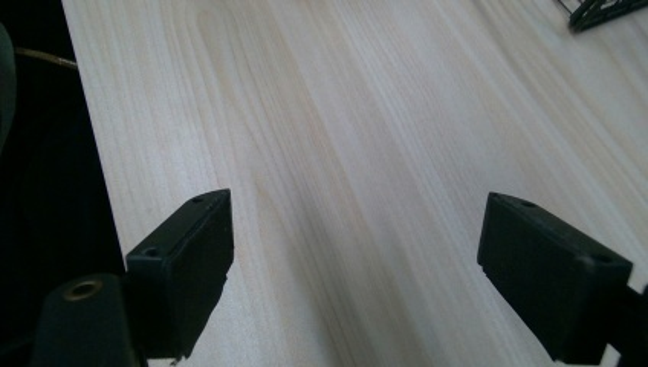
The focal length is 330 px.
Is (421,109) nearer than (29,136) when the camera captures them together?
Yes

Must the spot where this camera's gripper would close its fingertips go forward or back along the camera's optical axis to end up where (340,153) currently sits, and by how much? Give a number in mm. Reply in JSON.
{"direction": "forward", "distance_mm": 43}

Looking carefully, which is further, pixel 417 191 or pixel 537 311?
pixel 417 191

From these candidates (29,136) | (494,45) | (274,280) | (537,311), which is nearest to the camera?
(537,311)

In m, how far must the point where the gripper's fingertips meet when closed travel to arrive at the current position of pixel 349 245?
0.037

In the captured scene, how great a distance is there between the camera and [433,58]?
0.166 m

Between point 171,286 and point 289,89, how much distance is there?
0.402 feet

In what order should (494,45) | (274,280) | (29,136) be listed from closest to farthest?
(274,280) → (494,45) → (29,136)

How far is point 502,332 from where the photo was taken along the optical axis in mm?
133

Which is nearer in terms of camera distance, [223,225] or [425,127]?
[223,225]

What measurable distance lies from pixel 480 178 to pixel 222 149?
121 mm

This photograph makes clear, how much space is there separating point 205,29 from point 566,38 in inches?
7.32

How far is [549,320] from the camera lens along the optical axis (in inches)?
2.83

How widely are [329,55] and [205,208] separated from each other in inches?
4.59

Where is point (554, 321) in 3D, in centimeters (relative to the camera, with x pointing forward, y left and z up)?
(7.0, -5.0, -2.9)

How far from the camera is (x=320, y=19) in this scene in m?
0.175

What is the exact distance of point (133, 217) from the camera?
15.3 centimetres

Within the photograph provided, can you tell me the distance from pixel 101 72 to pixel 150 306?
0.160m

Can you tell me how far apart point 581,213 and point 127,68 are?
230mm

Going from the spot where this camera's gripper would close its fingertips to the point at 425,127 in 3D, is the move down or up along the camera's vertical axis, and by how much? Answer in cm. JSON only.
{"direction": "up", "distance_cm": 3.5}

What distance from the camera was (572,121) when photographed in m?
0.154

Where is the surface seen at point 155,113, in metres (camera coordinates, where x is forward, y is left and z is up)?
(0.166, 0.084, 0.035)

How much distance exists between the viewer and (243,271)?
0.144 m

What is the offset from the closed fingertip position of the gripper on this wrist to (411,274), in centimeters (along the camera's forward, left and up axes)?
(2.8, -2.9, -3.0)

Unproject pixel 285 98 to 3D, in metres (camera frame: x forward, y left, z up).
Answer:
(0.164, 0.019, 0.043)

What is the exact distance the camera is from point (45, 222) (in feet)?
0.801

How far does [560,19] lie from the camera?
6.64 inches
